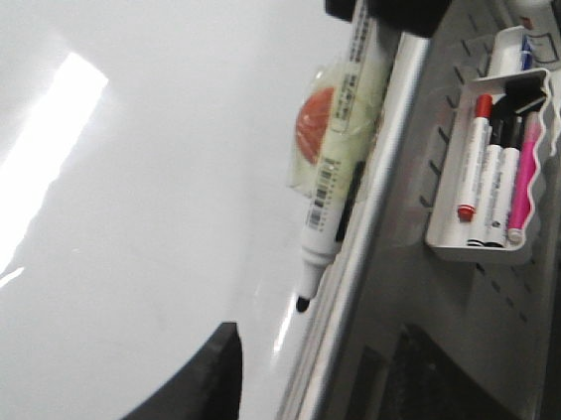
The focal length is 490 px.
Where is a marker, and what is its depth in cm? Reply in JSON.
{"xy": [358, 96], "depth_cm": 14.6}
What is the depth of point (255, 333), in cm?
25.9
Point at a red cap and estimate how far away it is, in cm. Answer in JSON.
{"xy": [484, 101], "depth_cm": 50.0}
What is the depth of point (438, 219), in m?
0.452
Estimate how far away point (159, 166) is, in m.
0.283
